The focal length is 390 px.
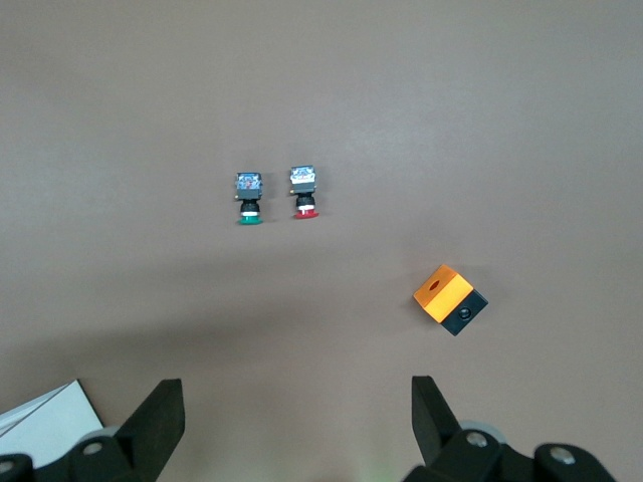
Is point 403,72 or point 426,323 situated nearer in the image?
point 403,72

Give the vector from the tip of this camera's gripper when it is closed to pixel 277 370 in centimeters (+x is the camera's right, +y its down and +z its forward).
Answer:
(-6.8, 15.9, 50.3)

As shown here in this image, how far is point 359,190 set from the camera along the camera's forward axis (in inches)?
24.39

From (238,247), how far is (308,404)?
0.300m

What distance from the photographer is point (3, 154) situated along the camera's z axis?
616 millimetres

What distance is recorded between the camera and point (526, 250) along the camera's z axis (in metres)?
0.631

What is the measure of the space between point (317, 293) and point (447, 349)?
0.241 m

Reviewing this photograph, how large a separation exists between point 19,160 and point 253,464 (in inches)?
25.55

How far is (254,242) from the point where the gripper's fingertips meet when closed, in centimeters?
48.4

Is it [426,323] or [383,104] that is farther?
[426,323]

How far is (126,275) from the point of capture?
25.36 inches

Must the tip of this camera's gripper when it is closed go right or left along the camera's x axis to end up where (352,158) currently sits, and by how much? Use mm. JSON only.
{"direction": "right", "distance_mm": 55}

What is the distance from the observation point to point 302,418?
26.82 inches

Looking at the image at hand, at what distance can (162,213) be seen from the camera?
2.062 feet

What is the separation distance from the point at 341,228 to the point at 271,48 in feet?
0.971

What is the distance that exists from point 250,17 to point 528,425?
81.9 cm

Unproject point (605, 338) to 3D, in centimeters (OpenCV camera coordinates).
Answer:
(47.7, 16.4, 65.3)

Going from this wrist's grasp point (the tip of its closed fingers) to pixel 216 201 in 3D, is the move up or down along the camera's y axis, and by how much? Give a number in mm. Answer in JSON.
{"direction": "up", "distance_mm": 126}

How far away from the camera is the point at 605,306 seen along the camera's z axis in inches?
25.36

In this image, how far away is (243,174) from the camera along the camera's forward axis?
1.944 ft

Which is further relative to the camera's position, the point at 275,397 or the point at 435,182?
the point at 275,397

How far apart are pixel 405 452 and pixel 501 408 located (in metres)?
0.187

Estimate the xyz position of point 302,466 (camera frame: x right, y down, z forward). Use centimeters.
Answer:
(-3.8, 40.5, 69.7)

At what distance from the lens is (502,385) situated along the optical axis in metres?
0.668

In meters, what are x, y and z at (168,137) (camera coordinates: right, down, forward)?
(-0.246, -0.167, 0.611)
